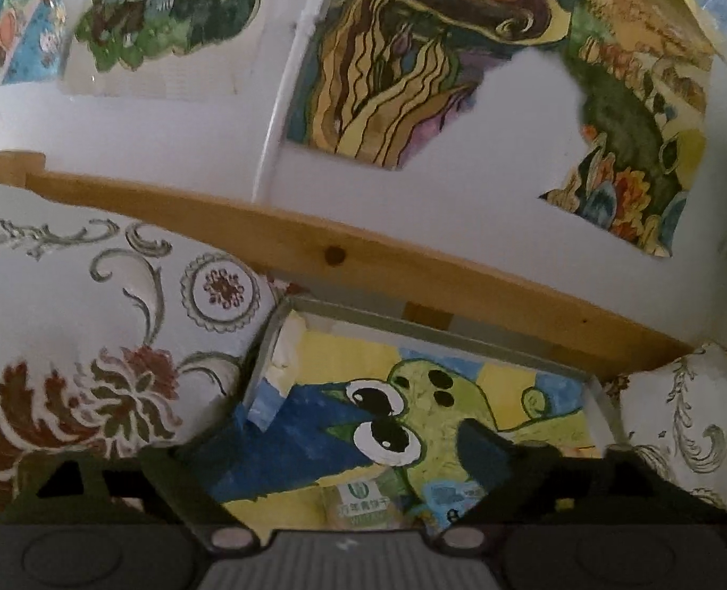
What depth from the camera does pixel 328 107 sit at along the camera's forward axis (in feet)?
1.24

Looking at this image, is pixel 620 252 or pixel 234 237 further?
pixel 620 252

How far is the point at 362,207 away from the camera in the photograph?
42.1 cm

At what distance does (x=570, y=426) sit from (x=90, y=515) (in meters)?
0.42

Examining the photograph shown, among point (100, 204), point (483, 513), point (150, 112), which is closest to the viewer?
point (483, 513)

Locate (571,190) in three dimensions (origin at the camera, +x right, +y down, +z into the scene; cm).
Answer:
(24.9, -13.0, 41.6)

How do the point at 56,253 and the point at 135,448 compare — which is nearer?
the point at 135,448

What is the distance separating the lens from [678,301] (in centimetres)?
46.7

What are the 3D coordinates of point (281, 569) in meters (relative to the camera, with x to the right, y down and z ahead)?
(-0.012, 0.041, 0.048)

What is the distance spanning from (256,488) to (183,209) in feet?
0.86

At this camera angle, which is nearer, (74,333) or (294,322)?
(74,333)

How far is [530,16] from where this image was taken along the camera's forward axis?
0.34 meters

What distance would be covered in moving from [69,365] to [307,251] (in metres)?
0.23

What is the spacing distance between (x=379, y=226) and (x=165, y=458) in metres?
0.37

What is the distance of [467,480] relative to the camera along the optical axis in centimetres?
26.5

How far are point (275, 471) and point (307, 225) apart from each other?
0.22 meters

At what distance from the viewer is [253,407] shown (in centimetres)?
25.3

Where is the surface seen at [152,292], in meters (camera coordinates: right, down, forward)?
(-0.145, -0.004, 0.244)

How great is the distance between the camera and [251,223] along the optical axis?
35.6cm

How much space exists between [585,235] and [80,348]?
52.4 cm

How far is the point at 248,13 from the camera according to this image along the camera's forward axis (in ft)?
1.10

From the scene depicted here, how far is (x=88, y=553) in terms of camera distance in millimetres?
42

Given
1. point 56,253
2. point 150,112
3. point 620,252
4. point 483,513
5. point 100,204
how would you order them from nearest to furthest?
point 483,513, point 56,253, point 100,204, point 150,112, point 620,252
